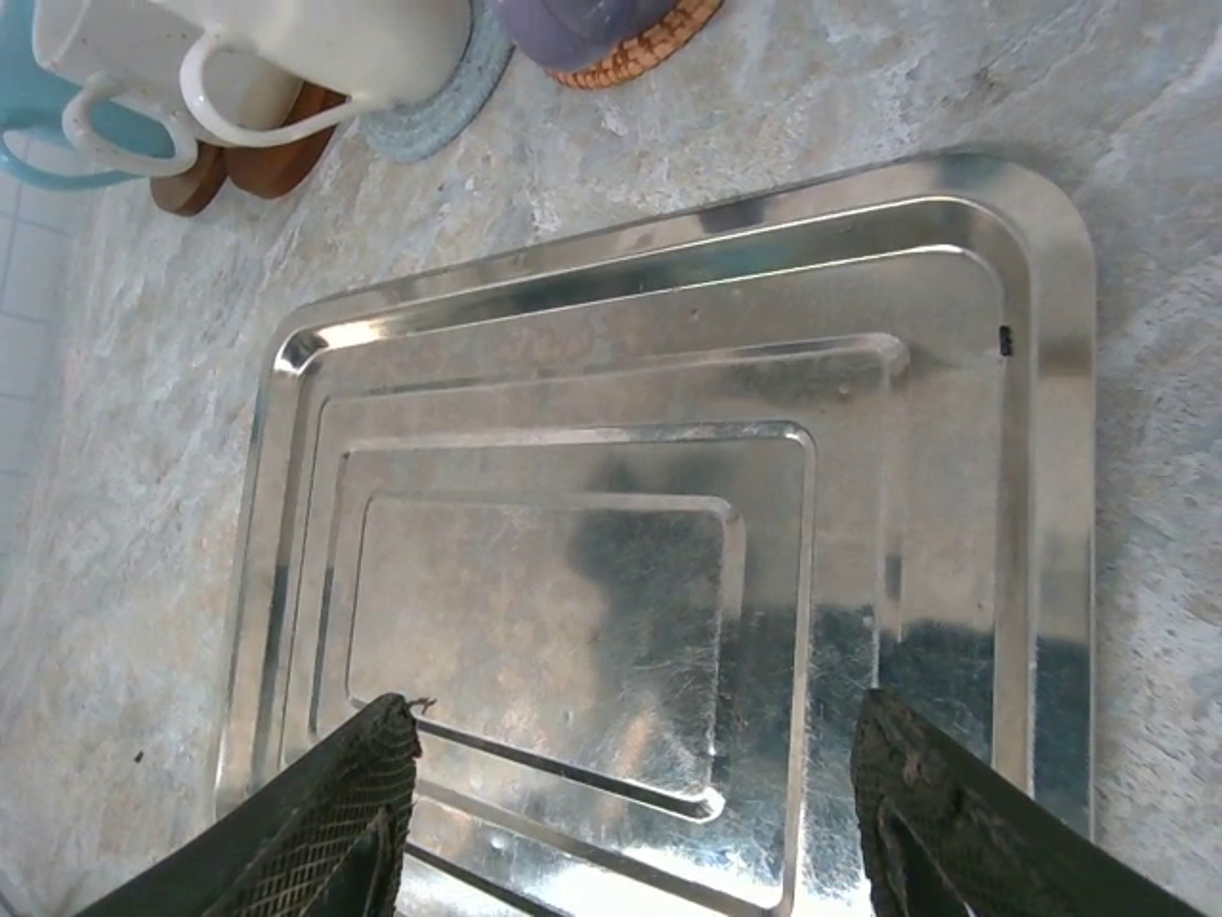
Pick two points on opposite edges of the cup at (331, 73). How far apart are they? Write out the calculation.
Actual span ≈ 10.3 cm
Opposite edges: (180, 73), (449, 73)
Apparent span = 449 - 180 = 269 px
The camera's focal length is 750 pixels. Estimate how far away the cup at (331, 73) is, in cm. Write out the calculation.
Depth = focal length · actual span / apparent span = 750 · 10.3 / 269 = 28.7 cm
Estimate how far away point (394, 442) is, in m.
0.311
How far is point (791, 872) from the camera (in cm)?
18.8
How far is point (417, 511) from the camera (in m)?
0.296
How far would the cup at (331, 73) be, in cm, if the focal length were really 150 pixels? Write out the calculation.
Depth = focal length · actual span / apparent span = 150 · 10.3 / 269 = 5.7 cm
